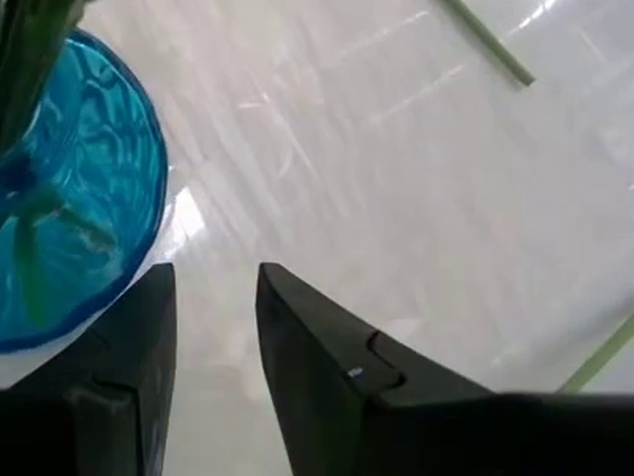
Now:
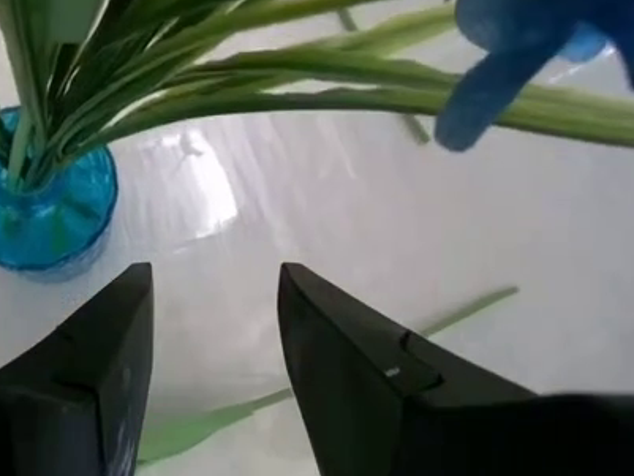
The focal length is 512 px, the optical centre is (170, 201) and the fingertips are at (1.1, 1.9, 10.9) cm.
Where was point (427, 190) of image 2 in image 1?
[544, 152]
